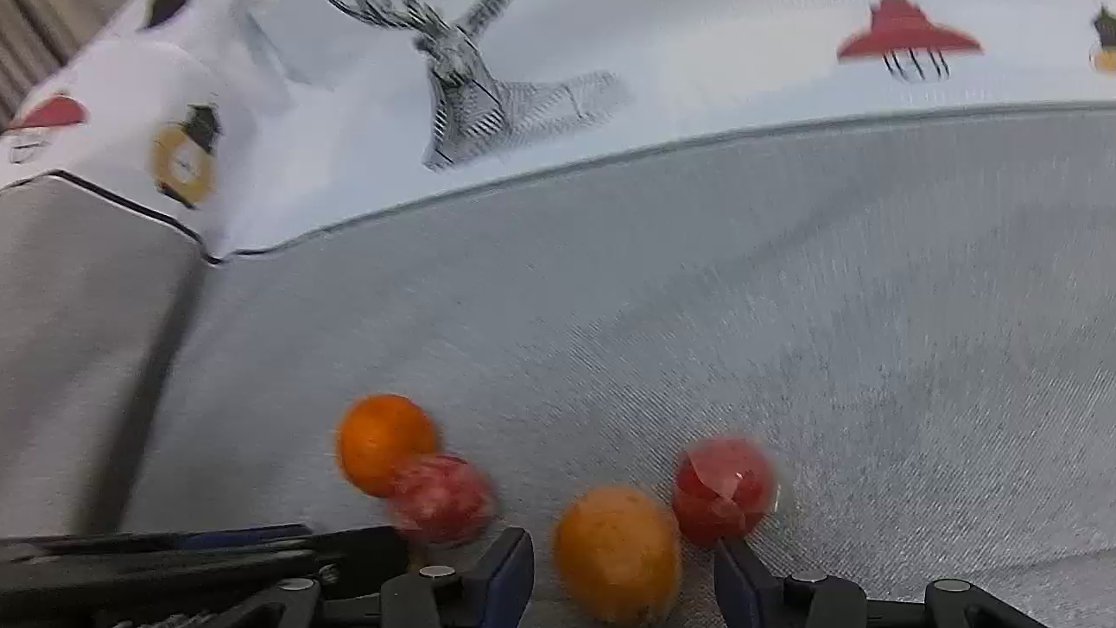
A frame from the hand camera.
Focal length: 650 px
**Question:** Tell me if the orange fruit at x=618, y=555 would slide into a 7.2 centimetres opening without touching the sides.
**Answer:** yes

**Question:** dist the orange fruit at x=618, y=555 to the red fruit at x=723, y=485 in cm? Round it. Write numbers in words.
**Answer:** three centimetres

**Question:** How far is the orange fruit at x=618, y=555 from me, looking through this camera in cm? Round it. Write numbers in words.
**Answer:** seventeen centimetres

